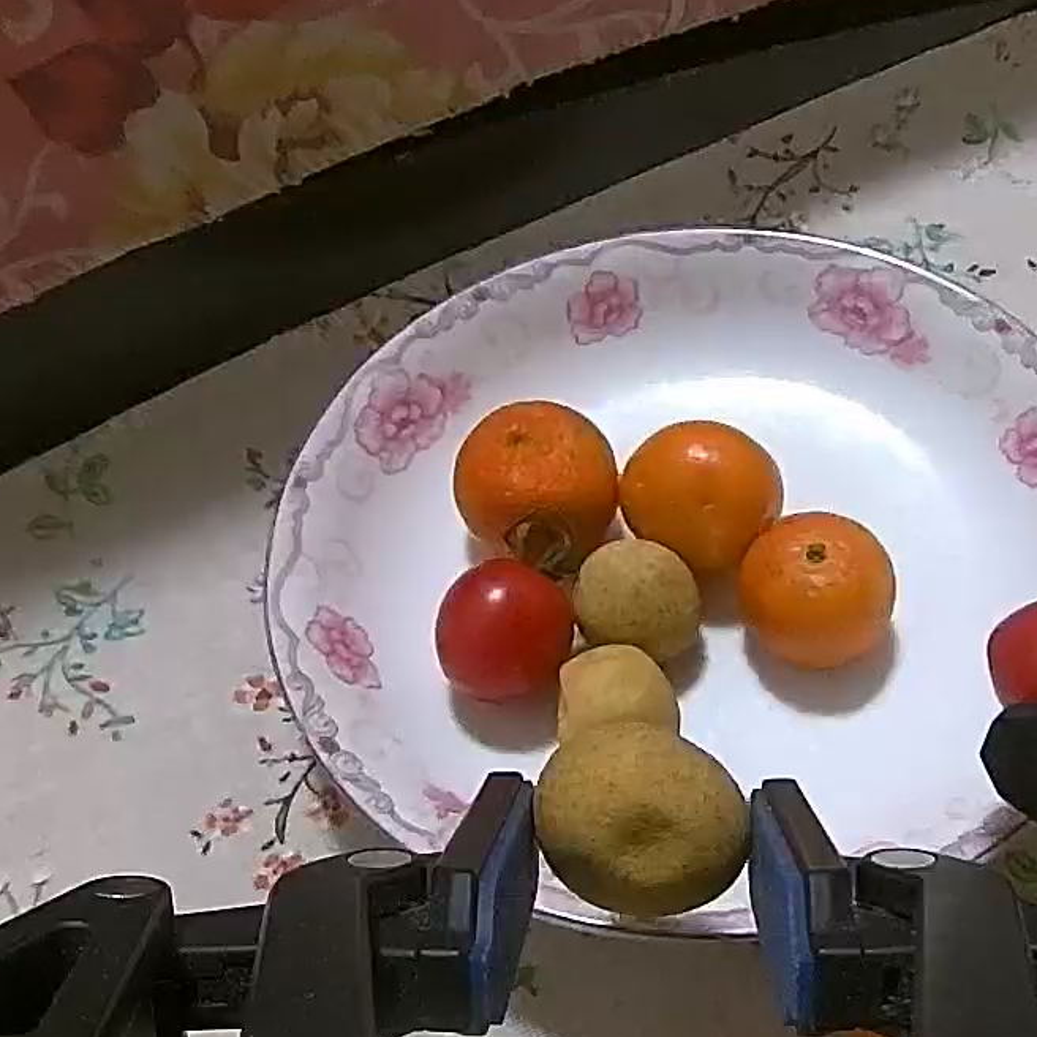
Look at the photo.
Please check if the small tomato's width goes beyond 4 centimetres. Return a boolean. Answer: false
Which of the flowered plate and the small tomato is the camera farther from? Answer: the flowered plate
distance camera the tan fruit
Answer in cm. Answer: about 14.5 centimetres
